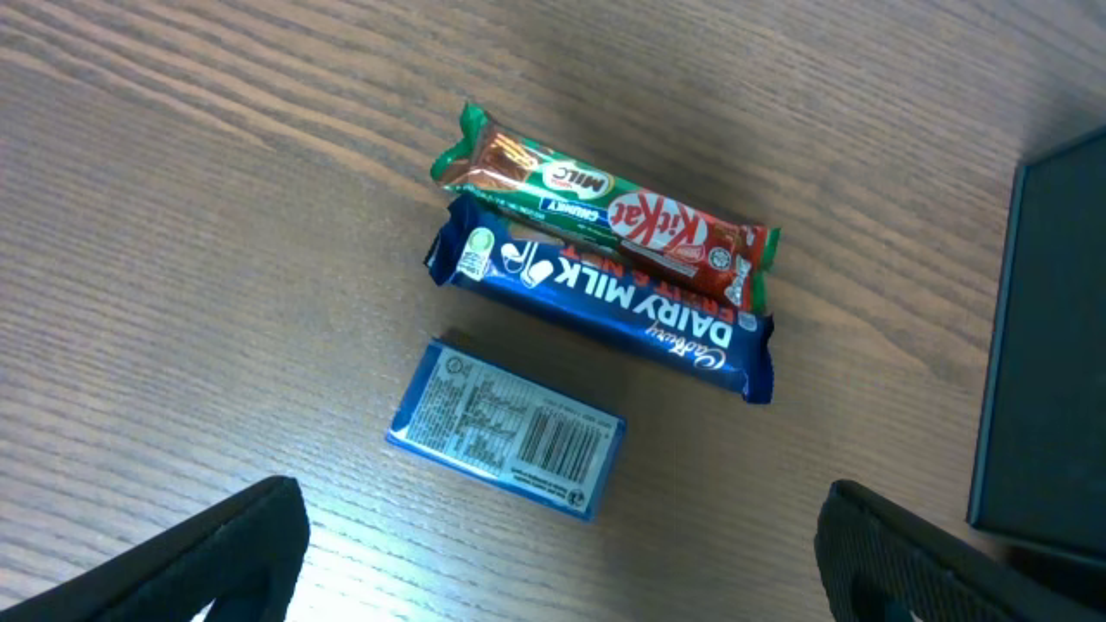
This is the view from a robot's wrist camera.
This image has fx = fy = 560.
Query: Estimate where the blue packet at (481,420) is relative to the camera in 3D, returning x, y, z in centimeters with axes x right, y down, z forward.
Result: (-2.6, 3.7, 19.4)
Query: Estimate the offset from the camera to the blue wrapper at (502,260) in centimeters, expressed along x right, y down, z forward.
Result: (-2.1, -2.0, 21.2)
